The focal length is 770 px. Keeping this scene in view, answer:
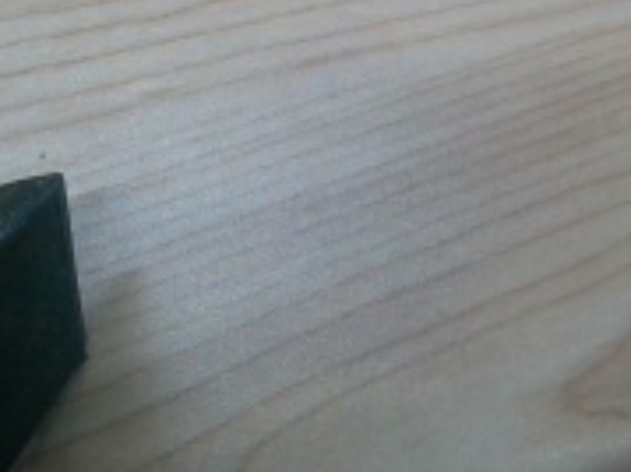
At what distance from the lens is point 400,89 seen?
0.113 meters

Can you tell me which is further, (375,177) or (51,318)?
(375,177)

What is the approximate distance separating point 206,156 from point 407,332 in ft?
0.125

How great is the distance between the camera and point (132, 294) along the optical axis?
10.5cm

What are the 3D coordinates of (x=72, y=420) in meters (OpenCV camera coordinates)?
(-0.030, 0.023, 0.100)

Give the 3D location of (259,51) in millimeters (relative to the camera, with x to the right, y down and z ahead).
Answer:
(-8, -28, 117)

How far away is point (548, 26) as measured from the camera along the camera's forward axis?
115 millimetres

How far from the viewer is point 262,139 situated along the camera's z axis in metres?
0.111

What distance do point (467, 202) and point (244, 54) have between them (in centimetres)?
4.1

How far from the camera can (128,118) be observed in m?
0.114

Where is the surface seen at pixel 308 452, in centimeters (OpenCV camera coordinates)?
(-0.1, 2.6, 9.6)

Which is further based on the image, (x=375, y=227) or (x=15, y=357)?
(x=375, y=227)

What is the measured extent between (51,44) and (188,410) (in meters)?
0.061

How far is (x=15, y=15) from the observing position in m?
0.122

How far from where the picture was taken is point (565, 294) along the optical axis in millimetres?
100

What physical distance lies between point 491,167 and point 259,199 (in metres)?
0.033

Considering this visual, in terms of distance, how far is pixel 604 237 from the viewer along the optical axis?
102 millimetres

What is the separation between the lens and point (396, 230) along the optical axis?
0.105 m

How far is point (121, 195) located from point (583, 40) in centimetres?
7.3

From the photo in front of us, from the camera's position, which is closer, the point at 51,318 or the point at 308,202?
the point at 51,318

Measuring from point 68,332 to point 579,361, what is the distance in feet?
0.202
